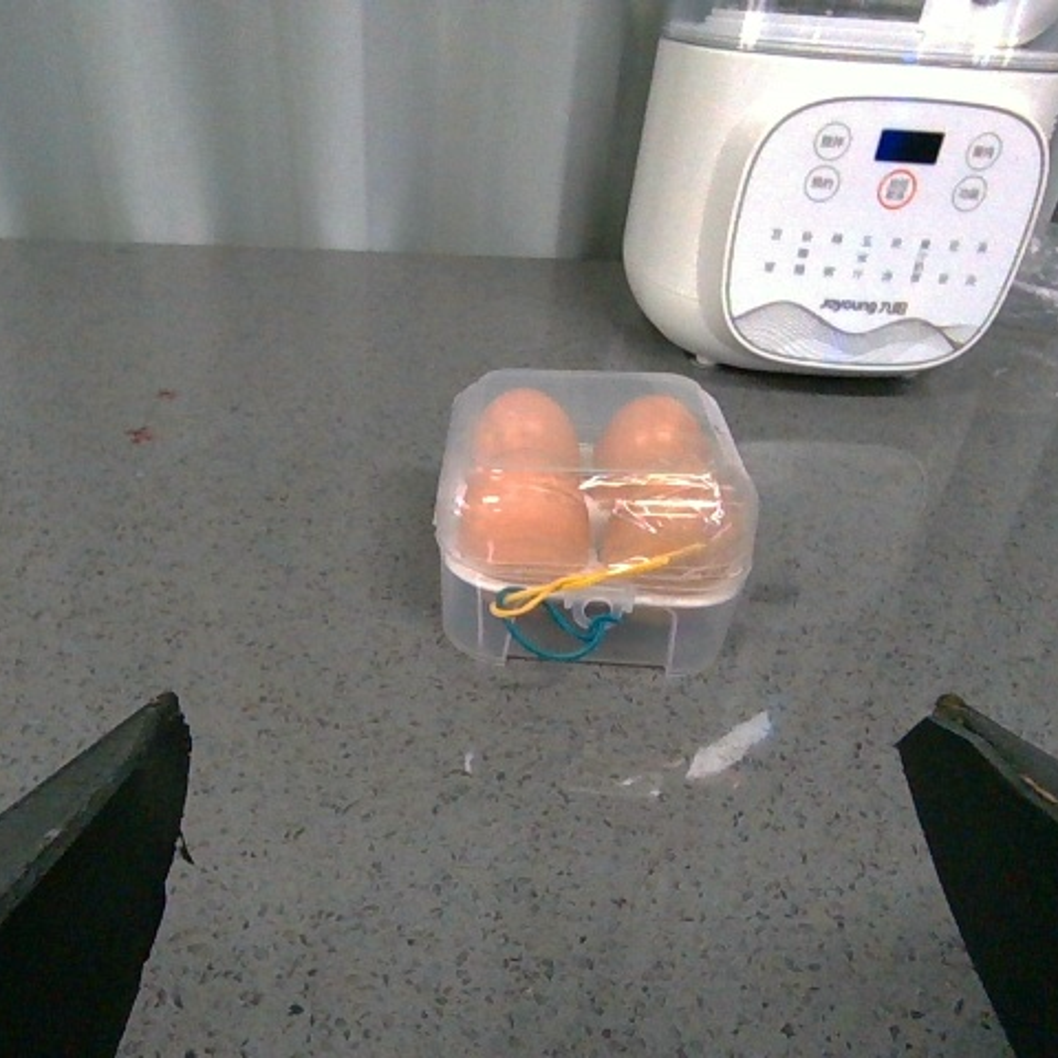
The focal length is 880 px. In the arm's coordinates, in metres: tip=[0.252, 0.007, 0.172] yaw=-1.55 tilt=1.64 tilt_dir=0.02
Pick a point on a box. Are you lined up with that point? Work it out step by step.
Box: at (596, 523)
Where the gripper would land if lowered vertically: below the image
Offset right in the image ≈ 0.030 m
Offset up in the image ≈ 0.156 m
Image right, in the arm's axes = (cos(yaw), sin(yaw)) = (cos(-1.55), sin(-1.55)) = (0.021, -1.000)
Image up, in the arm's axes = (-sin(yaw), cos(yaw)) = (1.000, 0.021)
Move = offset right * image right + offset up * image up = 0.030 * (0.021, -1.000) + 0.156 * (1.000, 0.021) = (0.157, -0.027) m
New position = tip + move = (0.252, 0.007) + (0.157, -0.027) = (0.409, -0.020) m
Length of the move = sqrt(0.157^2 + (-0.027)^2) = 0.159 m
Lined up (within 0.02 m)? 0.159 >= 0.02, so no
